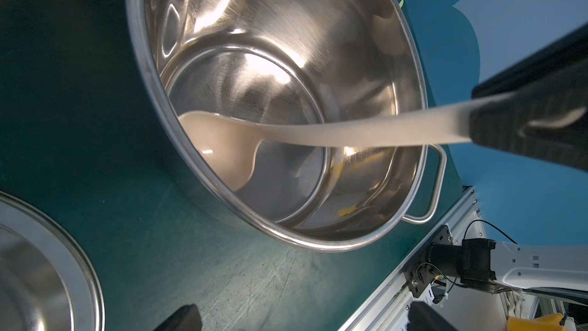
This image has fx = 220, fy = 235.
How far away from the viewer does the spoon sit (meters)? 0.088 m
Looking down from my wrist, is the spoon off to my left? no
Please report the up or down distance, in the wrist camera image, between the gripper's pointing line and the spoon. [meters] up by 0.065 m
